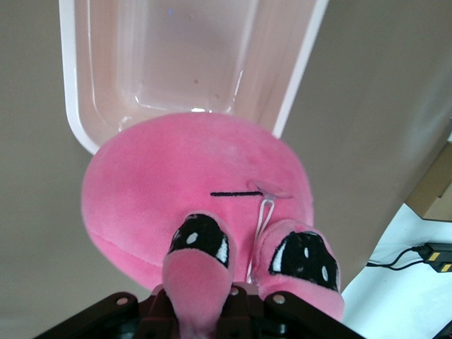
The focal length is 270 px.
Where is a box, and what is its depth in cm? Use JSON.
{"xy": [431, 199], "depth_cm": 59.2}
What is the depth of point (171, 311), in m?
0.103
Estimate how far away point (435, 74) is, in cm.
47.9
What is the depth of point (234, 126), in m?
0.210
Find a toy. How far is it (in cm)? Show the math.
Position in the image: (196, 199)
Edge pixels: (92, 239), (312, 208)
Size in pixels = √((312 − 92)² + (239 − 208)²) = 222 px
Actual size ≈ 16.1 cm
Distance = focal length × actual size ÷ size in pixels = 270 × 16.1 ÷ 222 = 19.6 cm
